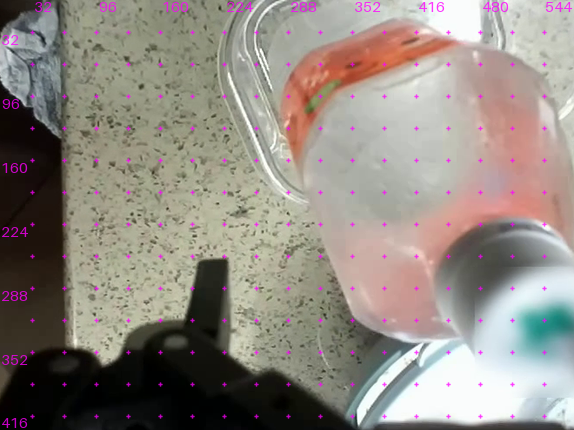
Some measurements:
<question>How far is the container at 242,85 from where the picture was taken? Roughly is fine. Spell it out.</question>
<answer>Forty-two centimetres.</answer>
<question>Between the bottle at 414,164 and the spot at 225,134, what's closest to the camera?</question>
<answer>The bottle at 414,164.</answer>
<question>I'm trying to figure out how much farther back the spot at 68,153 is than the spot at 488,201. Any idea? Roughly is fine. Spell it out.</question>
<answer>Twenty-six centimetres.</answer>
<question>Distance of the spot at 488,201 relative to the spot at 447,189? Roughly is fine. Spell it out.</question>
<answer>One centimetre.</answer>
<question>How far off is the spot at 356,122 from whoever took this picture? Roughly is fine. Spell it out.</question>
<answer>Nineteen centimetres.</answer>
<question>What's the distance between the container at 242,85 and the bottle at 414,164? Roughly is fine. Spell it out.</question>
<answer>Twenty-six centimetres.</answer>
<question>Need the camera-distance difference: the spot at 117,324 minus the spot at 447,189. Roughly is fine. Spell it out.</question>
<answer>Thirty centimetres.</answer>
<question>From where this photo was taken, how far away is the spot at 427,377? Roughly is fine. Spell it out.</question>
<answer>Forty-six centimetres.</answer>
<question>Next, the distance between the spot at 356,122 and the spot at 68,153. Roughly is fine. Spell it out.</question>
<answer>Twenty-nine centimetres.</answer>
